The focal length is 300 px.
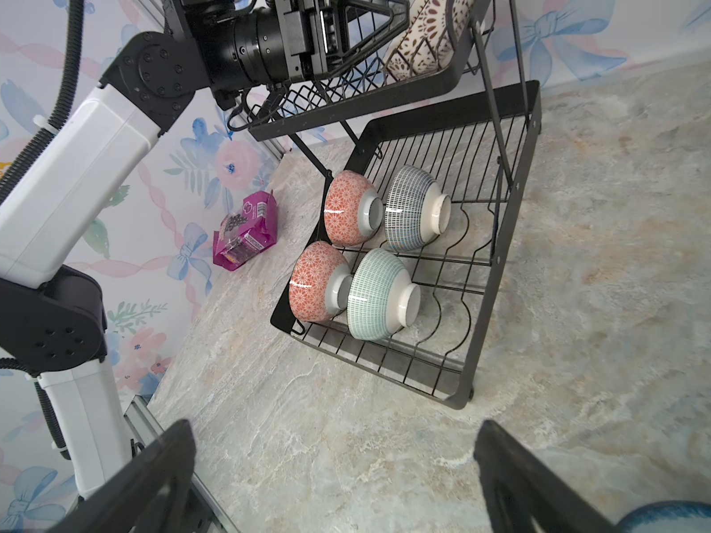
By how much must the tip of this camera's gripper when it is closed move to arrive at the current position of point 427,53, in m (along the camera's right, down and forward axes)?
(0.064, -0.217, 0.159)

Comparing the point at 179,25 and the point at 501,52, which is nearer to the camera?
the point at 179,25

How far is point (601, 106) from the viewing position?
0.431 meters

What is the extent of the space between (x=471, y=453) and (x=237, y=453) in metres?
0.352

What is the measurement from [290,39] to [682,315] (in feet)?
1.369

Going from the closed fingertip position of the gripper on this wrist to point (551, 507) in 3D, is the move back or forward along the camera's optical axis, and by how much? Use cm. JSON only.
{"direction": "back", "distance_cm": 2.4}

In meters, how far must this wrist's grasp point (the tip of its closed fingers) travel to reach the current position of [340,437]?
0.335

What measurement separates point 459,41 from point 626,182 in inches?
11.18

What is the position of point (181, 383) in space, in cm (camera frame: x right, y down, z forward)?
(-37.6, 23.4, 61.8)

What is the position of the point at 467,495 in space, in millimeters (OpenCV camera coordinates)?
(109, 210, 299)

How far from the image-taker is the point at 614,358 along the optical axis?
29.8cm

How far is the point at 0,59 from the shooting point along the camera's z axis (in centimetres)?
46.4

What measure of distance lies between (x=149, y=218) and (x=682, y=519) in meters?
0.870

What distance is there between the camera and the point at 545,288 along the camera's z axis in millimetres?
357

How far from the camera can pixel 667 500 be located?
0.798 ft

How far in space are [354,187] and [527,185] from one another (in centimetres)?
24.2

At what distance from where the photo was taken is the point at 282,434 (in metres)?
0.435

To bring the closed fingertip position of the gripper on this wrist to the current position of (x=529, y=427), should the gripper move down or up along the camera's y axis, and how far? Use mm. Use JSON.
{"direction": "down", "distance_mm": 97}

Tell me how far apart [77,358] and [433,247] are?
437mm

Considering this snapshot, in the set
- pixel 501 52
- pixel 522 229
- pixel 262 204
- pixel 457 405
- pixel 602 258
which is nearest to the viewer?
pixel 457 405

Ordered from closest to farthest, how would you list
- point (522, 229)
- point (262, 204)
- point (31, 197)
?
point (31, 197) → point (522, 229) → point (262, 204)

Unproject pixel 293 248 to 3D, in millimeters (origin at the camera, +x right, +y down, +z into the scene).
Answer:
(-139, -35, 641)

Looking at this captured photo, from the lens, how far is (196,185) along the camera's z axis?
74.9 centimetres

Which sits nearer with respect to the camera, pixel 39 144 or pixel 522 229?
pixel 39 144

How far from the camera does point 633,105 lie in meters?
0.410

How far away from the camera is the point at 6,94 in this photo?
0.472 metres
